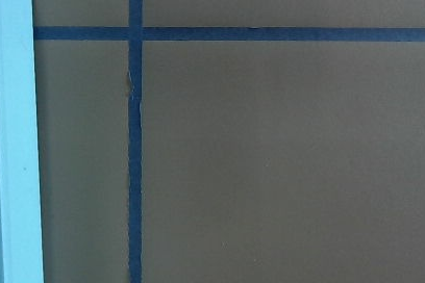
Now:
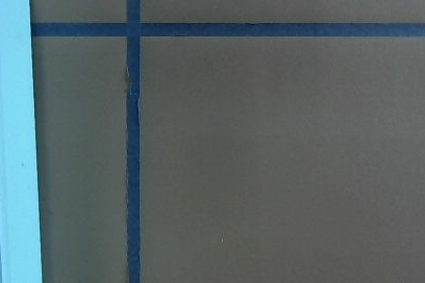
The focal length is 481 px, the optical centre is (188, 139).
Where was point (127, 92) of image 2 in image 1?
[129, 95]
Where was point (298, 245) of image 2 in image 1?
[299, 248]
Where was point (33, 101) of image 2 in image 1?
[36, 105]
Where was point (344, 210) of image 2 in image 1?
[345, 214]
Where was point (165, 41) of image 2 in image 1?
[167, 45]
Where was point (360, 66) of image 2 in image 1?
[362, 70]
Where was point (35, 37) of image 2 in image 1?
[38, 41]
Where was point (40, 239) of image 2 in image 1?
[41, 242]
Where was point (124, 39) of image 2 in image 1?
[126, 42]
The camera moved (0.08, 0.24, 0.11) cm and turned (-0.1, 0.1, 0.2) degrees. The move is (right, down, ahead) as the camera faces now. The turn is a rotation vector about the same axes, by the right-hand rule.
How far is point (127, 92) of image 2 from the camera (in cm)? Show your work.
Same point in image 1: (129, 95)
Lens distortion: small
Without the rotation = (129, 95) rotated by (0.1, -0.1, -0.2) degrees = (128, 94)
Disparity in y = 94 - 92 = 2 px, too small to triangulate
Depth ≈ 36.8 cm
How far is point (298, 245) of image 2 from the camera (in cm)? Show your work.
Same point in image 1: (299, 248)
Lens distortion: small
Without the rotation = (299, 248) rotated by (0.1, -0.1, -0.2) degrees = (298, 247)
Disparity in y = 247 - 245 = 2 px, too small to triangulate
Depth ≈ 37.5 cm
